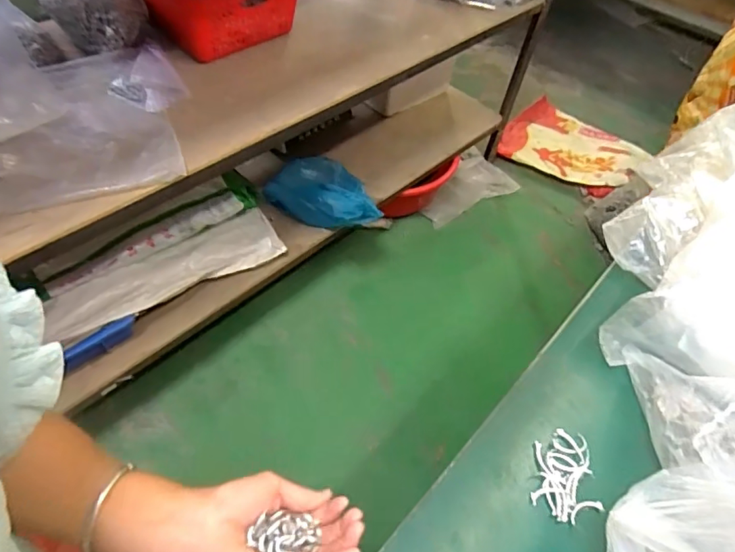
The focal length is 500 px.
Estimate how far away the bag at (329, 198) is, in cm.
125.5
